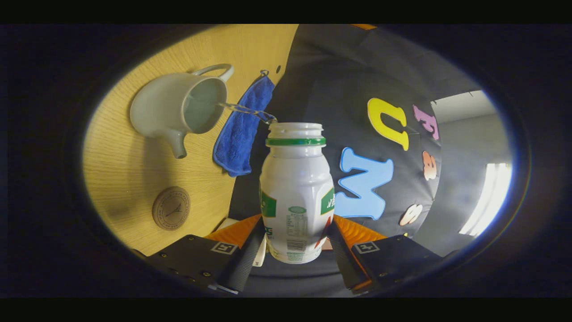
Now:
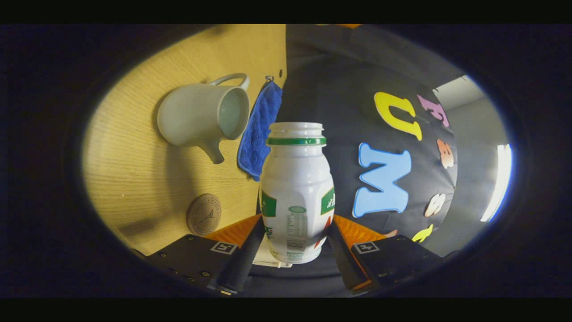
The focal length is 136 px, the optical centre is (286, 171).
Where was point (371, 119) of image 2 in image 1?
[359, 124]
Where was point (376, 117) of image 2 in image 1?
[365, 123]
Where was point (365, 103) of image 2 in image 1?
[357, 108]
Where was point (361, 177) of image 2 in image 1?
[340, 182]
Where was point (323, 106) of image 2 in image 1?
[314, 106]
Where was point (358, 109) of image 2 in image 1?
[348, 114]
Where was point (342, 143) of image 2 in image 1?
[328, 146]
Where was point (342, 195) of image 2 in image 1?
hidden
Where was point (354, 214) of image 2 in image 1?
hidden
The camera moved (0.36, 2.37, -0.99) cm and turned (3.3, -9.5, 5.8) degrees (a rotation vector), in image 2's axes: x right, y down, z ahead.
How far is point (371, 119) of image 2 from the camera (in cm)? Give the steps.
In image 1: (359, 124)
Lens distortion: too large to triangulate
Depth by eye ≈ 46.8 cm
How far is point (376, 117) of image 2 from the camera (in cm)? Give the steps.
In image 1: (365, 123)
Lens distortion: too large to triangulate
Depth by eye ≈ 45.7 cm
